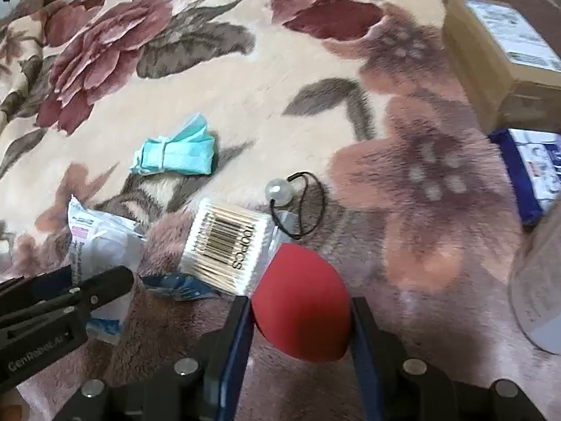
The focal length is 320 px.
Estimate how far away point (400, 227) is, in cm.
23.4
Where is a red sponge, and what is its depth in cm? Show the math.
Location: (301, 298)
Edge pixels: (284, 352), (329, 264)
Size in pixels = sqrt((329 - 284)^2 + (352 - 264)^2) = 99 px
True size: about 3.7 cm
Depth = focal length * true size / size in pixels = 320 * 3.7 / 99 = 12.0 cm
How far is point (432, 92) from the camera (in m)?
0.283
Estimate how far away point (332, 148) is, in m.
0.280
